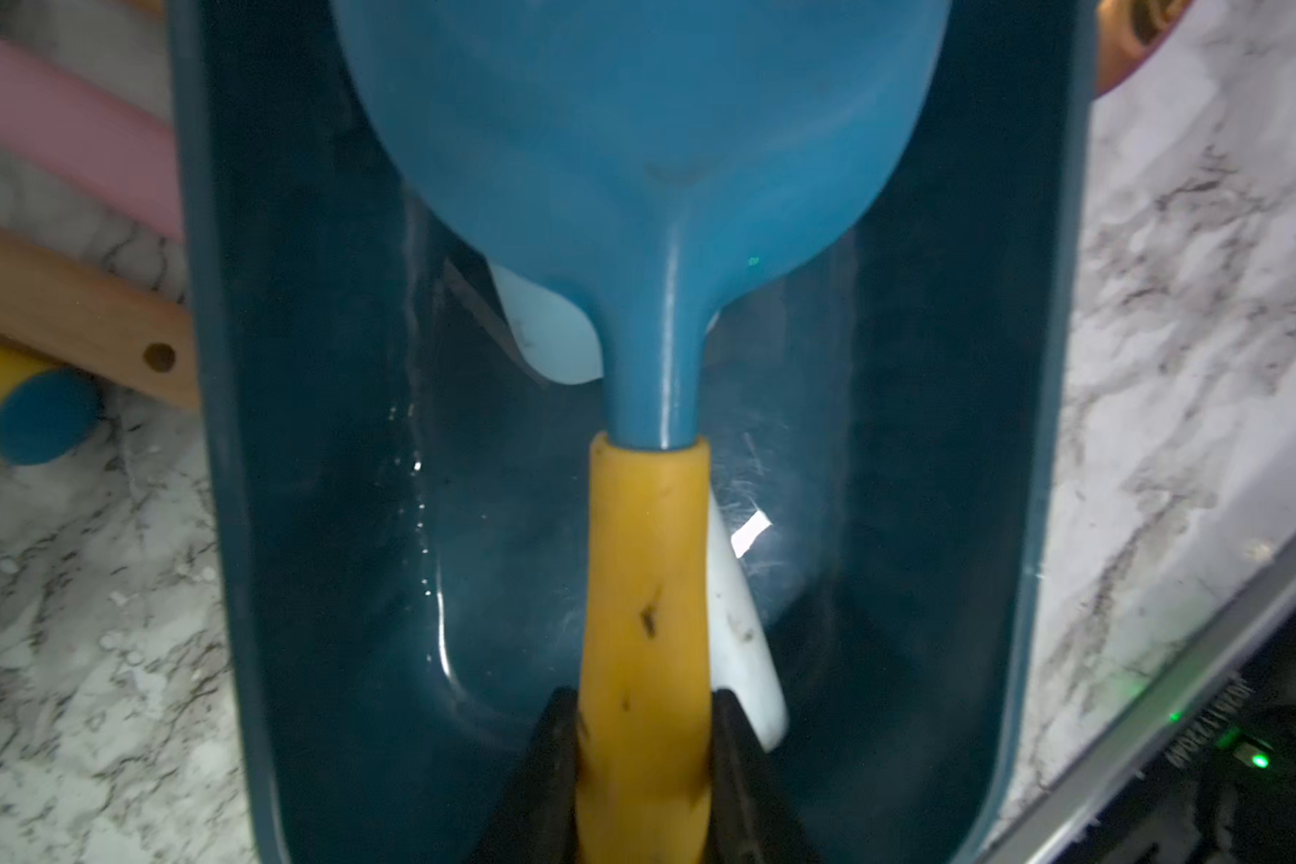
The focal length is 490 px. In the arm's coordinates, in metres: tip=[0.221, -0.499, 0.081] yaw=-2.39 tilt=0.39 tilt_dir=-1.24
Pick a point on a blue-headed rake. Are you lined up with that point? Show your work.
Blue-headed rake: pixel (639, 178)
Spot straight below the gripper: (634, 711)
Offset right in the image ~ -0.004 m
Offset up in the image ~ 0.084 m
Image right, in the arm's axes = (cos(yaw), sin(yaw)) = (cos(-2.39), sin(-2.39)) = (-0.731, -0.683)
Image up, in the arm's axes = (-sin(yaw), cos(yaw)) = (0.683, -0.731)
Move = offset right * image right + offset up * image up = -0.004 * (-0.731, -0.683) + 0.084 * (0.683, -0.731) = (0.060, -0.059) m
Goal = tip + move = (0.221, -0.499) + (0.060, -0.059) = (0.281, -0.558) m
Length of the move = sqrt(0.060**2 + (-0.059)**2) = 0.084 m
Lined up (within 0.02 m)? 0.084 >= 0.02, so no
